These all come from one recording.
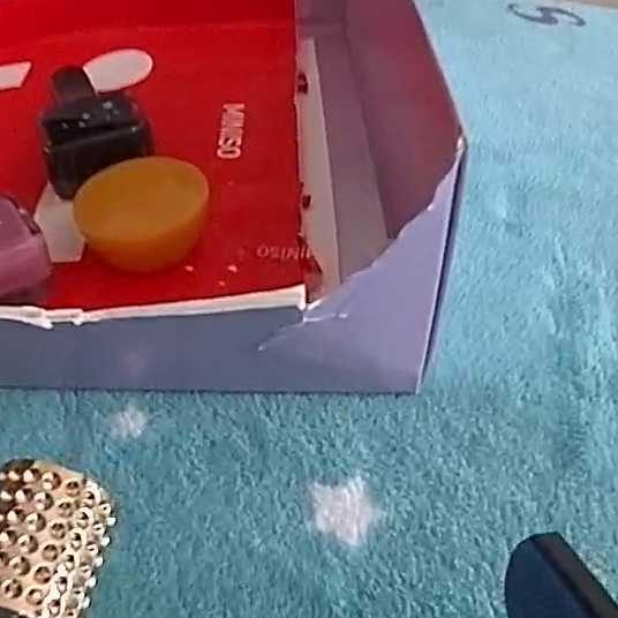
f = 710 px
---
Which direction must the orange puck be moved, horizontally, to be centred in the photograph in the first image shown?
right
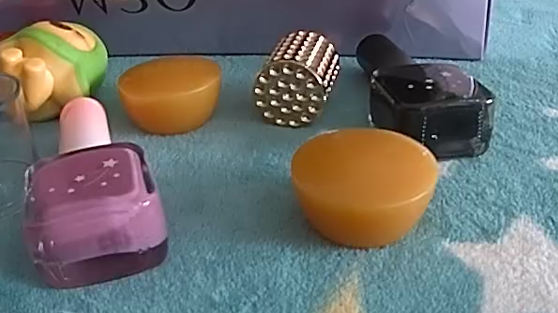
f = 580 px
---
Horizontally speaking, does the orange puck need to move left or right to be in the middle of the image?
left
